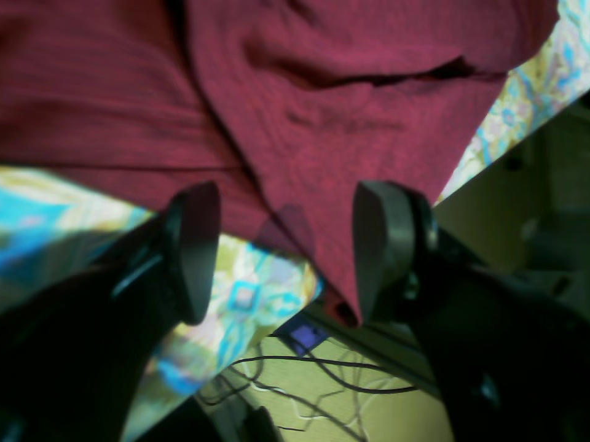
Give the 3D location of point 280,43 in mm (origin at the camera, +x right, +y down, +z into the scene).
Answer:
(-6, -73, 137)

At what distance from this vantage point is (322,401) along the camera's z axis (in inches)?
44.41

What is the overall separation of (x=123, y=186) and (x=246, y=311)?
2.69 inches

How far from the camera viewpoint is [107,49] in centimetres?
11.0

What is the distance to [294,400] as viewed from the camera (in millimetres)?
1071

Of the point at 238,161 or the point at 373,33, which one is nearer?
the point at 238,161

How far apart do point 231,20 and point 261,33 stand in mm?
12

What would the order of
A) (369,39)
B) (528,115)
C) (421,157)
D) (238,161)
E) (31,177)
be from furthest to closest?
(528,115), (421,157), (369,39), (238,161), (31,177)

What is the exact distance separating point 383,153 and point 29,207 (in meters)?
0.155

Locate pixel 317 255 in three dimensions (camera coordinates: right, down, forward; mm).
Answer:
(11, 16, 156)

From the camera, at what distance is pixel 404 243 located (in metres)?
0.080

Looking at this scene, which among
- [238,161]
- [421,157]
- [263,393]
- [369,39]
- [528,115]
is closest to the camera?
[238,161]

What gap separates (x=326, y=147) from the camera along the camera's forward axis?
16.2cm

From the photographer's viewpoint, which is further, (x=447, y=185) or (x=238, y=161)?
(x=447, y=185)

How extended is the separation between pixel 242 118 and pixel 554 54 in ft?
0.996

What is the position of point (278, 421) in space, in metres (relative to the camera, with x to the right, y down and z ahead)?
(-0.051, 0.636, 1.047)

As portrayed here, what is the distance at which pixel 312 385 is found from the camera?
1103mm

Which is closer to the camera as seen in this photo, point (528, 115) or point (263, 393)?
point (528, 115)

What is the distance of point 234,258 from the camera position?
13.8 cm

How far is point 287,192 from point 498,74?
19.2cm

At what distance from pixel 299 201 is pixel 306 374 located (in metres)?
1.069

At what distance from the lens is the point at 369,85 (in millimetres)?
170

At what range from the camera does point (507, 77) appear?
24.3 centimetres
